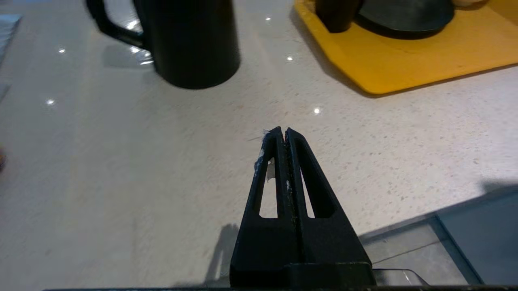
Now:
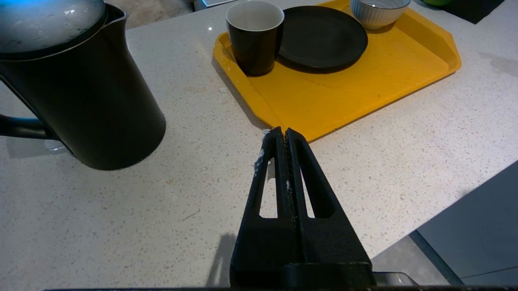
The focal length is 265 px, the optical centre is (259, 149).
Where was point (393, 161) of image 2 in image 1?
[469, 127]
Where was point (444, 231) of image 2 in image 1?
[492, 250]
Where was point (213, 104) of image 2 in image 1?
[288, 50]
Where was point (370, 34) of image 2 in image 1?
[458, 10]
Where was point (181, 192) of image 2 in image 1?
[250, 117]
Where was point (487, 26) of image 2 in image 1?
out of view
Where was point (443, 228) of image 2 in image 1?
[491, 246]
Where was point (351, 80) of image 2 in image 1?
[430, 48]
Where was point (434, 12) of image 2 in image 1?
out of view
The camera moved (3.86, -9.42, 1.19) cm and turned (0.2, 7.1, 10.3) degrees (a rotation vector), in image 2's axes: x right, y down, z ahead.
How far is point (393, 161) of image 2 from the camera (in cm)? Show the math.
Same point in image 1: (469, 127)
Lens distortion: small
Corrected for the turn = (469, 127) rotated by (-0.2, -7.1, -10.3) degrees = (414, 98)
Parallax in y = 98 - 161 = -63 px
Pixels from centre = 98 - 149 = -51 px
Depth = (focal length * move down - pixels from centre * move ahead) / parallax = (265 * (-9.42) - (-51) * 1.19) / (-63) = (-2496.3 - (-60.69)) / (-63) = -2435.61 / (-63) = 38.7 cm
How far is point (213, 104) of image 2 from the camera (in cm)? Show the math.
Same point in image 1: (288, 50)
Lens distortion: small
Corrected for the turn = (288, 50) rotated by (-0.2, -7.1, -10.3) degrees = (237, 51)
Parallax in y = 51 - 104 = -53 px
Pixels from centre = 51 - 149 = -98 px
Depth = (focal length * move down - pixels from centre * move ahead) / parallax = (265 * (-9.42) - (-98) * 1.19) / (-53) = (-2496.3 - (-116.62)) / (-53) = -2379.68 / (-53) = 44.9 cm
